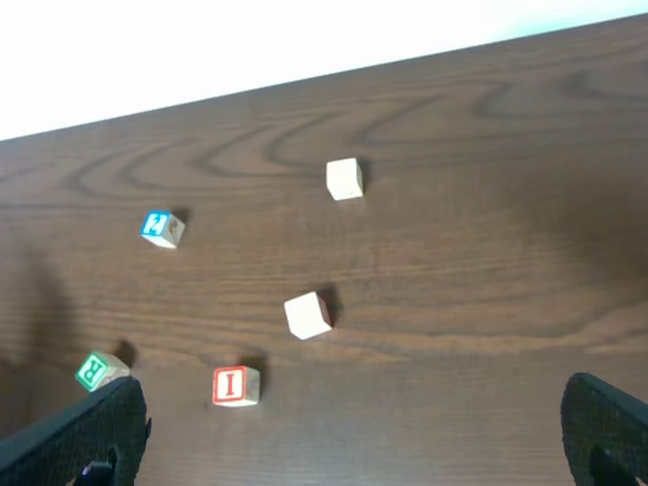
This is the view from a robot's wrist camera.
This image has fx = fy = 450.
<question>Is the block @ (235, 380) leftward or rightward of the gripper?
a) left b) right</question>
<answer>a</answer>
<question>Is the cube @ (306, 308) leftward or rightward of the gripper?
a) right b) left</question>
<answer>b</answer>
<question>Along the approach vector, what's the offset from the TCP to the cube @ (306, 308)?
a) 27 centimeters b) 60 centimeters c) 40 centimeters d) 90 centimeters</question>
<answer>a</answer>
